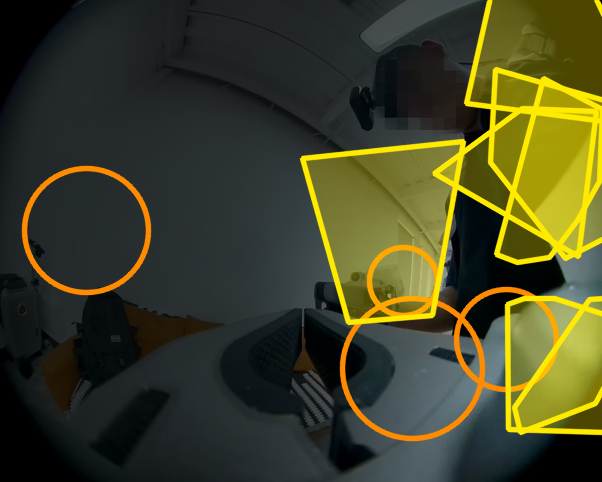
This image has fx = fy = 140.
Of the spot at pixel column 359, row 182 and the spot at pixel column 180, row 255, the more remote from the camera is the spot at pixel column 359, row 182.
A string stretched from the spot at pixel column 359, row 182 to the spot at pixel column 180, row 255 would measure 2.18 m.
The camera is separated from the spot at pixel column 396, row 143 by 1.43 m.
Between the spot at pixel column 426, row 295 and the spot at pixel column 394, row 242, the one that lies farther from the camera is the spot at pixel column 426, row 295.
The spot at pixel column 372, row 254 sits 1.82 m from the camera.
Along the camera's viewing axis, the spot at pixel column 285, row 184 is 1.24 m out.
